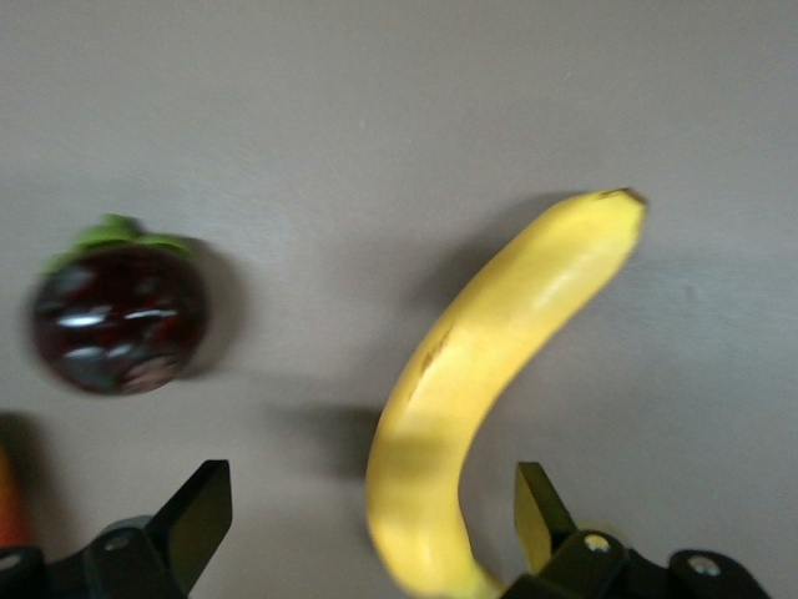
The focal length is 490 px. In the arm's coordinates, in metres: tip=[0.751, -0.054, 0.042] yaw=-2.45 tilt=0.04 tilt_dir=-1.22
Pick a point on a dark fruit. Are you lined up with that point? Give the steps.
Dark fruit: at (119, 317)
Going straight down, the gripper lands at: (375, 466)
Error right in the image ≈ -0.084 m
Error up in the image ≈ 0.060 m
Image right, in the arm's axes = (cos(yaw), sin(yaw)) = (cos(-2.45), sin(-2.45)) = (-0.770, -0.638)
Image up, in the arm's axes = (-sin(yaw), cos(yaw)) = (0.638, -0.770)
Move = error right × image right + error up × image up = -0.084 × (-0.770, -0.638) + 0.060 × (0.638, -0.770) = (0.103, 0.007) m
New position = tip + move = (0.751, -0.054) + (0.103, 0.007) = (0.854, -0.047) m
Distance to move = √(0.103² + 0.007²) = 0.103 m
Lined up (within 0.02 m)? 0.103 ≥ 0.02, so no
